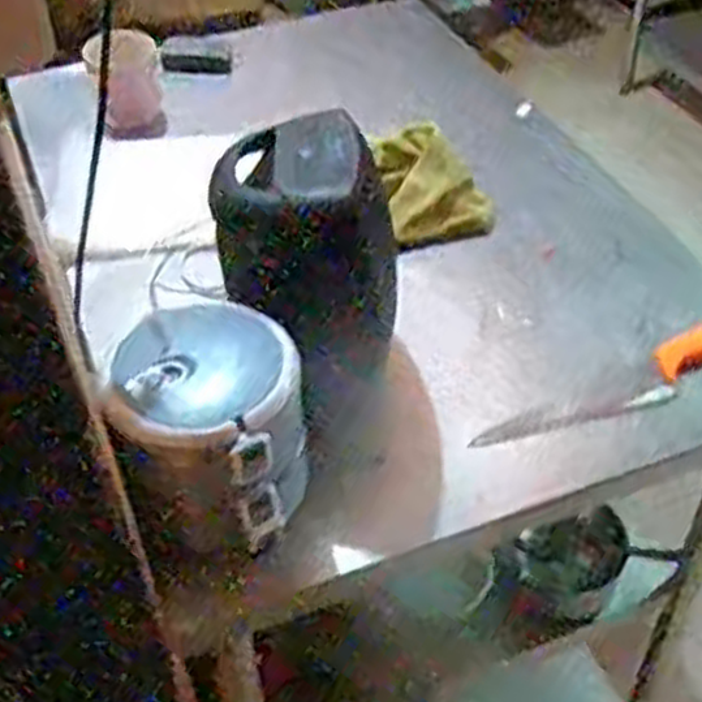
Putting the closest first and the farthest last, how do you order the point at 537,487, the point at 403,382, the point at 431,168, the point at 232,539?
the point at 232,539, the point at 537,487, the point at 403,382, the point at 431,168

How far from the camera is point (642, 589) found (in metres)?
1.10

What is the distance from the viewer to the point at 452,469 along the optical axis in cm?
79.4

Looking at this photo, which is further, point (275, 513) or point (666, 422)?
point (666, 422)

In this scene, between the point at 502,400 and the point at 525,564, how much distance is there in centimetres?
25.7

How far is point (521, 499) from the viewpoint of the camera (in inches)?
30.91

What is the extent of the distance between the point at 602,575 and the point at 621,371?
29.6 cm

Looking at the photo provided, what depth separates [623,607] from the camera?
1.10 m

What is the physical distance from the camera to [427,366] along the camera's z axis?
88.6 cm

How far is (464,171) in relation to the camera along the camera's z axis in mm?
1035

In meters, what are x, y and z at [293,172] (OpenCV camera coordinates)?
(-0.044, -0.136, 0.742)

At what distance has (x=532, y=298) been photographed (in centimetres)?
96.2

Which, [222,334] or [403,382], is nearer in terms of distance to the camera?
[222,334]

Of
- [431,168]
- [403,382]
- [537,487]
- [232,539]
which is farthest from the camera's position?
[431,168]

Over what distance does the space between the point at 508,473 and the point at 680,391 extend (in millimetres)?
178

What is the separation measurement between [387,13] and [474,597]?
888mm

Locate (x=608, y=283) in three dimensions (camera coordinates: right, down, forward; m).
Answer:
(0.255, -0.067, 0.970)

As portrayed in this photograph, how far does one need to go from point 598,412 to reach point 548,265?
0.21 m

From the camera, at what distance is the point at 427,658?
3.470 ft

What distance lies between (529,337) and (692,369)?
0.485 ft

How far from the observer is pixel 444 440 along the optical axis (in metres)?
0.81

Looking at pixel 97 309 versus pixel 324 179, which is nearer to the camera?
pixel 324 179

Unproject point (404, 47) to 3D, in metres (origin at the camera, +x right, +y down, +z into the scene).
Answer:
(0.075, -0.424, 1.366)
